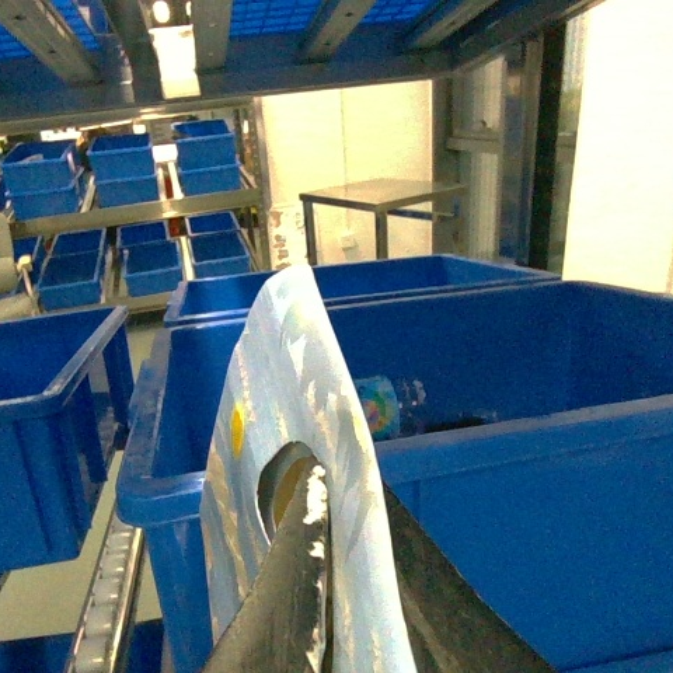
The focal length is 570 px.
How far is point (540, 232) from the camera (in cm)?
78.4
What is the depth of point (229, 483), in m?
0.151
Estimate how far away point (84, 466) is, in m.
0.580
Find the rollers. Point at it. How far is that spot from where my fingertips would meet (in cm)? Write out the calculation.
Where the fingertips would meet: at (332, 473), depth ≈ 10.0 cm
Rollers: at (105, 604), depth ≈ 48.0 cm
Forward = object depth - fingertip depth = 48.0 - 10.0 = 38.0 cm
Right of the fingertips ≈ -16.2 cm
Down from the fingertips ≈ 20.1 cm
Total distance = √(forward² + right² + down²) = √(38.0² + (-16.2)² + 20.1²) = 45.9 cm
